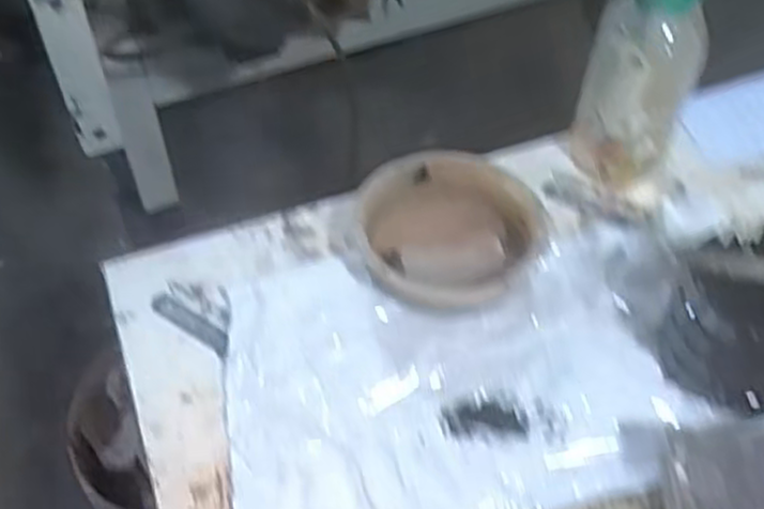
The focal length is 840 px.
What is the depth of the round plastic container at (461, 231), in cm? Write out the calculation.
Opposite edges: (353, 231), (547, 231)
Real size ~ 13.4 cm
Size in pixels = 547 - 353 = 194 px
Depth = focal length * real size / size in pixels = 840 * 13.4 / 194 = 58.0 cm
